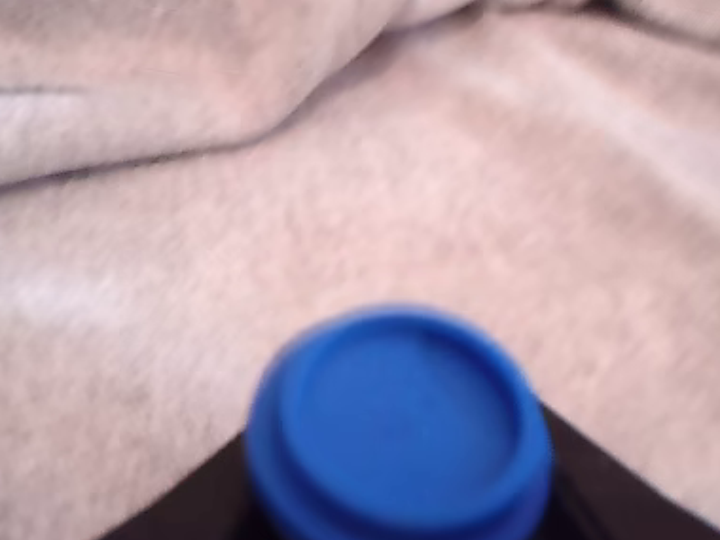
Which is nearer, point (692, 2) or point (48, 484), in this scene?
point (48, 484)

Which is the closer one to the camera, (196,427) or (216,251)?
(196,427)

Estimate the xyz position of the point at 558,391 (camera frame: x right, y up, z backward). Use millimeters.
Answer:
(42, -26, -183)

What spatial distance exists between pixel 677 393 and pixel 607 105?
105 mm

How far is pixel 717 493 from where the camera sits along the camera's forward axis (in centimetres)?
17.1

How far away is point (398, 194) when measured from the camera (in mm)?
221

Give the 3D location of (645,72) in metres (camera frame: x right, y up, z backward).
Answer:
(0.091, 0.063, -0.270)

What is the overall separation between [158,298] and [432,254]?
0.065m

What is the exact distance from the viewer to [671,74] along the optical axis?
0.887 ft

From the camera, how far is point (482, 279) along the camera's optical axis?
0.203m

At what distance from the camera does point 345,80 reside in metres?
0.253

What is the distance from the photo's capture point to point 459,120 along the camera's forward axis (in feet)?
0.807

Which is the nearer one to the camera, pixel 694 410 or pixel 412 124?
pixel 694 410

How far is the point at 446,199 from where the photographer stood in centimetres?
22.2

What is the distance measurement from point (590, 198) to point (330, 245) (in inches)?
2.91

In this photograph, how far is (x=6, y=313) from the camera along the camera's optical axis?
17.6 centimetres
